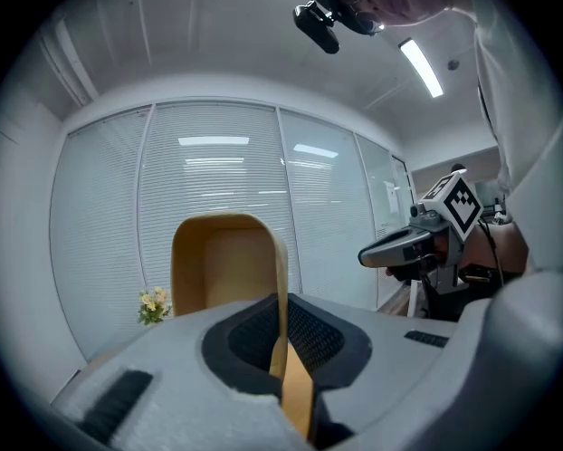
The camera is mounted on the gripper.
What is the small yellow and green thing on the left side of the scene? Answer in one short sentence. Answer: It is a bunch of yellow flowers with green leaves.
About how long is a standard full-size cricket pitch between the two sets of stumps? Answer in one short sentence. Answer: It is about 20 metres, or 22 yards, long.
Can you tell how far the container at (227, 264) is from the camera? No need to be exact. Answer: 5 inches
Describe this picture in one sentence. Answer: A fisheye view of a bright office-like room shows a tan open container by the black jaws of a gripper, with another device carrying a black-and-white marker cube on the right.
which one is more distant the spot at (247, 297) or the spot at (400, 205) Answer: the spot at (400, 205)
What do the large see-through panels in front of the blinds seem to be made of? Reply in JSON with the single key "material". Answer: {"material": "glass"}
